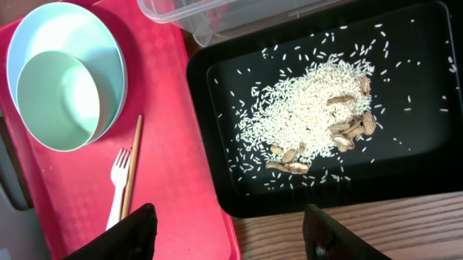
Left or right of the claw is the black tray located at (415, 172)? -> right
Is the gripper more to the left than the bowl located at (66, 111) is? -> no
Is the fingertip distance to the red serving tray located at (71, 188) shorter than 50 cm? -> yes
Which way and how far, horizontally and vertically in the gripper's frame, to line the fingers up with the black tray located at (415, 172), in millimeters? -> right 196 mm / down 72 mm
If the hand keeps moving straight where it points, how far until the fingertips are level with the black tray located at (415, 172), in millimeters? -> 134 mm
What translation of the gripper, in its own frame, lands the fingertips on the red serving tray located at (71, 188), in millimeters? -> left 238 mm / down 153 mm / forward 207 mm
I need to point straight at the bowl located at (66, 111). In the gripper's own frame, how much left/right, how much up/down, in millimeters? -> left 227 mm / down 40 mm
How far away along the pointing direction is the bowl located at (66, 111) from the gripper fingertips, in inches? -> 9.1 in
